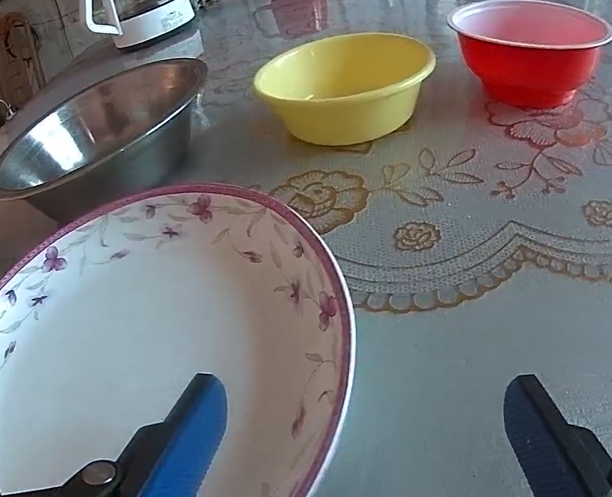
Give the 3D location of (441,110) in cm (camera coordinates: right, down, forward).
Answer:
(8.9, -9.3, 29.1)

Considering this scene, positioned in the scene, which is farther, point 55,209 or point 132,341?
point 55,209

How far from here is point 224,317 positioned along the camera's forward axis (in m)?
0.195

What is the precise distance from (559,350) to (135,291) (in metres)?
0.192

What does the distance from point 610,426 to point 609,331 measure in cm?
4.1

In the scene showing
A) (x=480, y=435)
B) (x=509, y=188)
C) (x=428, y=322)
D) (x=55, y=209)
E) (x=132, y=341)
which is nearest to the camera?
(x=480, y=435)

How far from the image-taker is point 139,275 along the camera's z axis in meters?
0.225

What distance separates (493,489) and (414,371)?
2.08 inches

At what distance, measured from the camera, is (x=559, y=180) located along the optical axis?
0.216 metres

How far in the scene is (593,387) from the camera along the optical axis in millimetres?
135

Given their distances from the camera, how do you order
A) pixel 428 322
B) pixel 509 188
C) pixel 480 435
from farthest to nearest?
1. pixel 509 188
2. pixel 428 322
3. pixel 480 435

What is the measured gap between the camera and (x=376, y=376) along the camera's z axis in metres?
0.163

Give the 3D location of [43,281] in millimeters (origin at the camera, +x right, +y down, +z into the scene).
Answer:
(-147, 18, 227)

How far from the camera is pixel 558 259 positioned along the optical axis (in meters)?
0.180

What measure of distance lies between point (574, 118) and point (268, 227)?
0.211 meters

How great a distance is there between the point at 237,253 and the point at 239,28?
1.508 feet

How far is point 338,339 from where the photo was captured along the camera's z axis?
0.149m

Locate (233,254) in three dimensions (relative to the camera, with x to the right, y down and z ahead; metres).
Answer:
(-0.034, 0.003, 0.216)

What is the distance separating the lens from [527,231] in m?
0.195

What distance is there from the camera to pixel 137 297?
0.215 metres

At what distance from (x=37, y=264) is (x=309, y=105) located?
176mm

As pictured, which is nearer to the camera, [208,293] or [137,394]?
[137,394]

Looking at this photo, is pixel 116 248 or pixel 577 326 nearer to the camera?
pixel 577 326
